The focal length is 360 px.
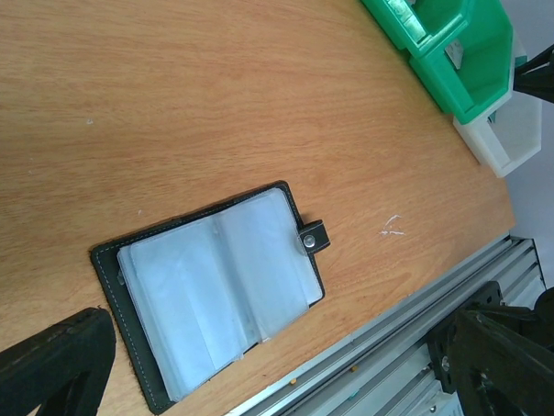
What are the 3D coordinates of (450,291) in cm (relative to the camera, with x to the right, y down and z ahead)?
(21.6, 10.4, 44.5)

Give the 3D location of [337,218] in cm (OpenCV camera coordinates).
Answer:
(5.6, 0.9, 33.3)

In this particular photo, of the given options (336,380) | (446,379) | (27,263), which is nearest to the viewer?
(27,263)

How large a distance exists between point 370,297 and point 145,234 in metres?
0.223

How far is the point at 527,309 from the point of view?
0.393 metres

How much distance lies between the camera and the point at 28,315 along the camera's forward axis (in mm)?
180

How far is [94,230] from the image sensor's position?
0.672 ft

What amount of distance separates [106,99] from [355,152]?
235mm

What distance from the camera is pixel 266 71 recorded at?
30.6 cm

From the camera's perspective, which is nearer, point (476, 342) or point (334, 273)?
point (476, 342)

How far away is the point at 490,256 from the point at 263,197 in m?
0.430

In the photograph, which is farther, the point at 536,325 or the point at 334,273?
the point at 536,325

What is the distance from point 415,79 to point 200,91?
0.326 meters

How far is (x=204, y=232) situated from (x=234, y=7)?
19.1 centimetres

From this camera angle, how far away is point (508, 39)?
0.502m

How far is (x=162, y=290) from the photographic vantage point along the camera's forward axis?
0.213 m

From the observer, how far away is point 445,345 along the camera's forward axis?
39.4 centimetres

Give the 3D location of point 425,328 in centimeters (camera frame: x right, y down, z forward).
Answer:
(16.3, 13.2, 39.3)

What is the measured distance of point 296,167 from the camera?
311mm

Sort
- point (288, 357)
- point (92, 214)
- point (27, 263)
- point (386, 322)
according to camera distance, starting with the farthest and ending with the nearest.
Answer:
1. point (386, 322)
2. point (288, 357)
3. point (92, 214)
4. point (27, 263)

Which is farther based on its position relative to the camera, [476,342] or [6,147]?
[6,147]

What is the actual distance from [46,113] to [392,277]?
328mm

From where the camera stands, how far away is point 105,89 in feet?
0.721
